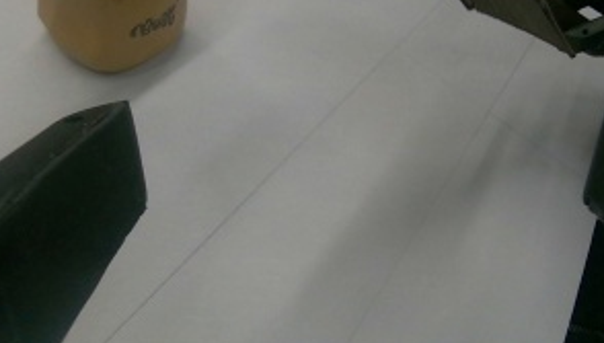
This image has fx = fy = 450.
Distance of the surface at (403, 15) from the lens, in centimeters?
Approx. 38.1 centimeters.
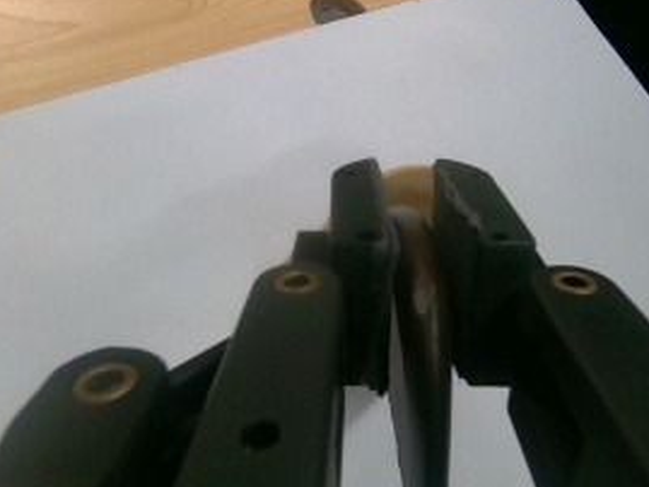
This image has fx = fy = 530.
Distance of the surface at (68, 292) from the lens, in centimeters?
Approx. 22.7 centimeters.
